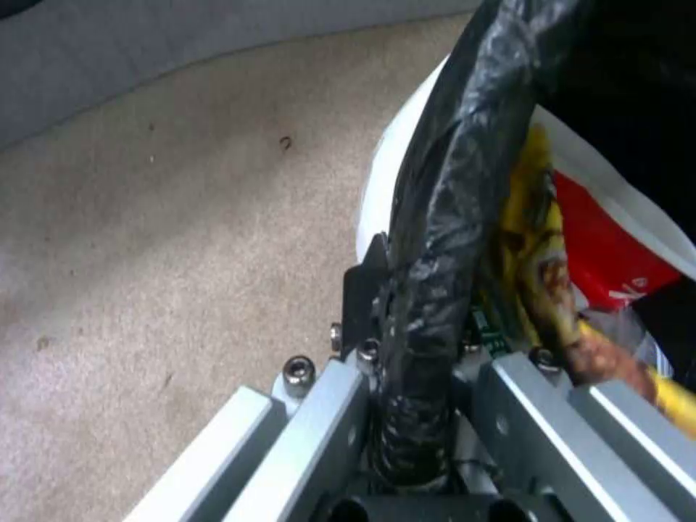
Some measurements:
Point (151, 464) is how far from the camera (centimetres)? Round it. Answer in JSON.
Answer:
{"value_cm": 39}
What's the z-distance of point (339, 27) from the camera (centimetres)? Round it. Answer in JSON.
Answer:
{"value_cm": 51}
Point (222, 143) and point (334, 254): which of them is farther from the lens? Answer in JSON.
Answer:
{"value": "point (222, 143)"}
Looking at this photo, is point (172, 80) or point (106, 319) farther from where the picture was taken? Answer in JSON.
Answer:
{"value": "point (172, 80)"}
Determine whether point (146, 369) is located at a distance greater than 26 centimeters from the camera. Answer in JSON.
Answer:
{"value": true}
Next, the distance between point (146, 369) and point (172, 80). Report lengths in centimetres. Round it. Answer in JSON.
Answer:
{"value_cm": 33}
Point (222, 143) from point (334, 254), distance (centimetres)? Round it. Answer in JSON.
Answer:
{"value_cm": 21}
